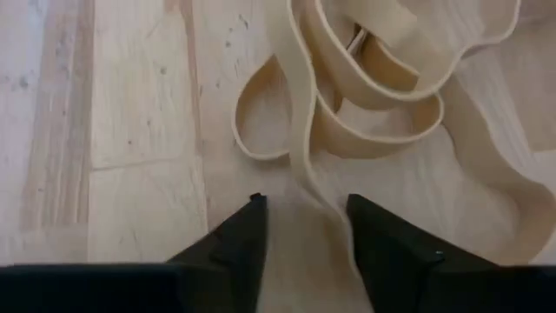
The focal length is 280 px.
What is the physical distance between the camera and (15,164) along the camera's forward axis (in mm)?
114

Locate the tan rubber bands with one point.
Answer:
(373, 96)

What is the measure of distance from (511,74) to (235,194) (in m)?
0.136

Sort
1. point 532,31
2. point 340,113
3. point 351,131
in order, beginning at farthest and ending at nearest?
point 532,31, point 340,113, point 351,131

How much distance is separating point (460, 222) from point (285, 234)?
2.62 inches

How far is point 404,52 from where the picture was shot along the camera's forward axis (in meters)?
0.109

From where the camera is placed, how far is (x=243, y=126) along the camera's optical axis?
0.116 metres

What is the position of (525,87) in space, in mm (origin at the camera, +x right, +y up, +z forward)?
(112, 32, 127)

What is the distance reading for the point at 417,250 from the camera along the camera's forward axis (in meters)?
0.063

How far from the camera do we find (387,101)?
9.7cm

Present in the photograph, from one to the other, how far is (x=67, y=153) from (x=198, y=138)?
54mm

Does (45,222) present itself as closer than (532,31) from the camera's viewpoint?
Yes

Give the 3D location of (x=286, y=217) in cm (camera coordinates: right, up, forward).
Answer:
(0.3, -2.3, 10.6)

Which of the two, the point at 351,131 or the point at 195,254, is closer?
the point at 195,254

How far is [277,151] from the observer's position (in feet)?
0.368

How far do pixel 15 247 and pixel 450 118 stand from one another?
179 millimetres

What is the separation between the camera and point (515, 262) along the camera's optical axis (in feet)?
0.325

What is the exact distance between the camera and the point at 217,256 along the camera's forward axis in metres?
0.061
